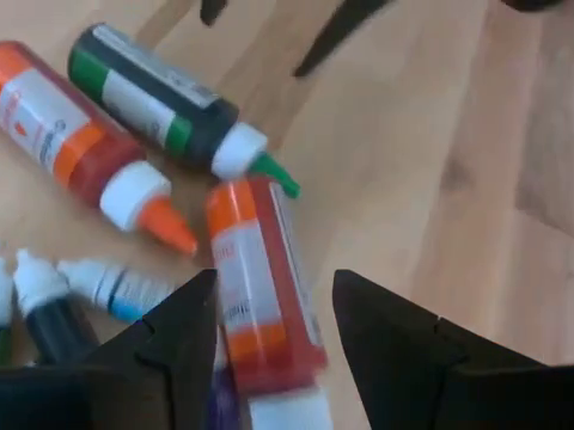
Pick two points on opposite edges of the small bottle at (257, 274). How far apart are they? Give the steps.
True size: about 7.6 cm
Opposite edges: (234, 182), (286, 389)
Apparent size = sqrt((286 - 234)^2 + (389 - 182)^2) = 213 px
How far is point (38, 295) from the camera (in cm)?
13.7
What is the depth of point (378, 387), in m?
0.080
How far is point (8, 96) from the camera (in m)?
0.153
